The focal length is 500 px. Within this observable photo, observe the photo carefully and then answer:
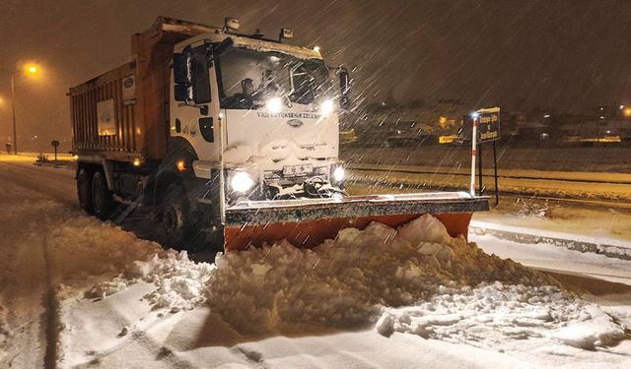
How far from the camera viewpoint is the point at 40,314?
15.2 feet

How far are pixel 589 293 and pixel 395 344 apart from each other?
272 cm

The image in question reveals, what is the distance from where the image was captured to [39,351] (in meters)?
3.79

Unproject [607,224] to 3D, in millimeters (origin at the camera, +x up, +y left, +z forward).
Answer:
(-716, -5174, 8844)

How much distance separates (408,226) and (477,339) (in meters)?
2.20

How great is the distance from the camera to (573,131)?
4775 centimetres

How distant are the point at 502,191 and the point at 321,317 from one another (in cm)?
1051

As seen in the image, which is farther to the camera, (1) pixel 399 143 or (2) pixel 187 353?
(1) pixel 399 143

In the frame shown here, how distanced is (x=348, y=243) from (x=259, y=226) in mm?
1002

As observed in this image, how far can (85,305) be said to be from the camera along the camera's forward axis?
486cm

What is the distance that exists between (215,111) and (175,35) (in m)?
2.29

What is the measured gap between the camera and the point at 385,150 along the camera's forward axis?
40.2 metres

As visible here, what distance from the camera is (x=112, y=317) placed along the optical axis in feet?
14.8

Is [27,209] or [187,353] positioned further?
[27,209]

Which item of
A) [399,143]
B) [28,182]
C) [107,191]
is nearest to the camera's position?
[107,191]

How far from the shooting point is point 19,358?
12.1ft

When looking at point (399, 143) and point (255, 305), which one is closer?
point (255, 305)

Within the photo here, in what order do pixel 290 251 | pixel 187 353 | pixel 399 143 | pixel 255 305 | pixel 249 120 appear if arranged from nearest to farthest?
pixel 187 353 < pixel 255 305 < pixel 290 251 < pixel 249 120 < pixel 399 143

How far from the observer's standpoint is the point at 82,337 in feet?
13.3

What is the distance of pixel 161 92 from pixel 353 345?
5.85 metres

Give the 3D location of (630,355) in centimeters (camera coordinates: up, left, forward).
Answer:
(-123, -226, 358)

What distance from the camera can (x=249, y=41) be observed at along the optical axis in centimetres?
695

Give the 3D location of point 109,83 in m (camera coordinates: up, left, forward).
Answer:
(1.98, 4.01, 9.75)
